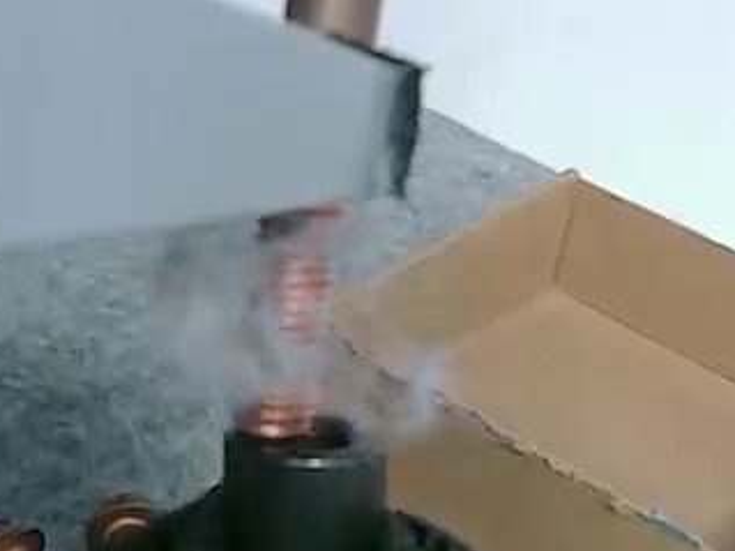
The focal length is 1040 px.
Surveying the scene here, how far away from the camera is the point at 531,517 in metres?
0.264

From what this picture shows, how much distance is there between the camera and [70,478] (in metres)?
0.282

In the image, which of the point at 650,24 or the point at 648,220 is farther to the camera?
the point at 650,24

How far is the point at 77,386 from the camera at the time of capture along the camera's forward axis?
31.6 centimetres

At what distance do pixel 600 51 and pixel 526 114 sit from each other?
5.1cm

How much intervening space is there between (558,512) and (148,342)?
5.92 inches

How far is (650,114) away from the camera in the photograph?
48.4 centimetres

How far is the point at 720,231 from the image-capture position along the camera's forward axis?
480 millimetres

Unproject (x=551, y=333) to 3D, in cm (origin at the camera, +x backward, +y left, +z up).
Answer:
(-39.0, -6.9, -2.2)

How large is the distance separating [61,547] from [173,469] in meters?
0.041

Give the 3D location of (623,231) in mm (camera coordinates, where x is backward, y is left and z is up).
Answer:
(-389, -95, 16)

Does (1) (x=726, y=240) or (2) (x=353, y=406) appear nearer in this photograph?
(2) (x=353, y=406)

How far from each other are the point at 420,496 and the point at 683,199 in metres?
0.257

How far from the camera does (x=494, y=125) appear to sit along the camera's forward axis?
53.9cm

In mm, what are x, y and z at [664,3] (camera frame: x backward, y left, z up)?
(-464, -130, 119)

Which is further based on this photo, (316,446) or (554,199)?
(554,199)

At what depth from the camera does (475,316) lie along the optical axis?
1.222 feet

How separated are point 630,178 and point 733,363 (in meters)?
0.145

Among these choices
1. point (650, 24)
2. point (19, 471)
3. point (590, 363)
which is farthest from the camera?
point (650, 24)

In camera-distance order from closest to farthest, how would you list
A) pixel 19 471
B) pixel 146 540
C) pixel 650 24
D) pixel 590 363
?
pixel 146 540 → pixel 19 471 → pixel 590 363 → pixel 650 24

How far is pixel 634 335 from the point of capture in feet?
1.307

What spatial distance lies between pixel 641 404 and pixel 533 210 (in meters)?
0.078

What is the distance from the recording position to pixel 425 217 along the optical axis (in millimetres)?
453
